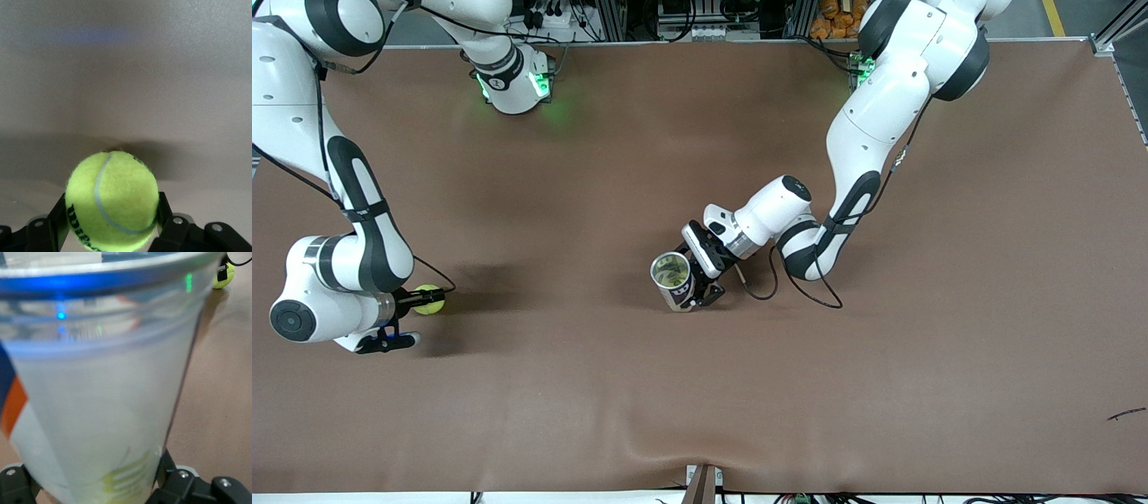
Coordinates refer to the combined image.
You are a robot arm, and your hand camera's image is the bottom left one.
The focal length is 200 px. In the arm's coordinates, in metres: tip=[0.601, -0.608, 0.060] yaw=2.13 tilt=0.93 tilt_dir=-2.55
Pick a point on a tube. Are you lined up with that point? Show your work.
Tube: pixel (104, 383)
Spot straight below the gripper: (103, 457)
Error right in the picture ≈ 0.007 m
Error up in the picture ≈ 0.018 m
Picture right, in the arm's axes = (cos(yaw), sin(yaw)) = (cos(2.13), sin(2.13)) = (-0.531, 0.848)
Picture up, in the arm's axes = (-sin(yaw), cos(yaw)) = (-0.848, -0.531)
Move = error right × picture right + error up × picture up = 0.007 × (-0.531, 0.848) + 0.018 × (-0.848, -0.531) = (-0.019, -0.004) m
Goal = tip + move = (0.601, -0.608) + (-0.019, -0.004) = (0.582, -0.612) m
Distance to move = √((-0.019)² + (-0.004)²) = 0.019 m
Lined up (within 0.02 m)? 0.019 < 0.02, so yes
